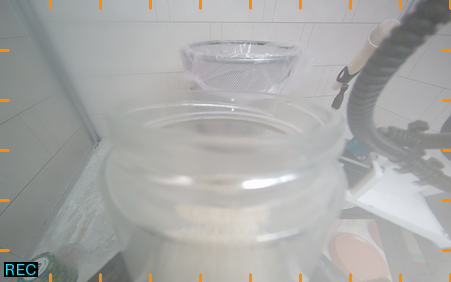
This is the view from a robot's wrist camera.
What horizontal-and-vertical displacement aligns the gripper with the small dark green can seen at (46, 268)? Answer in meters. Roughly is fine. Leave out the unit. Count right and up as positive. [-0.24, -0.15]
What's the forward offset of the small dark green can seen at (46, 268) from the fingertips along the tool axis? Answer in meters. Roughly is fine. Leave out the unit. 0.06
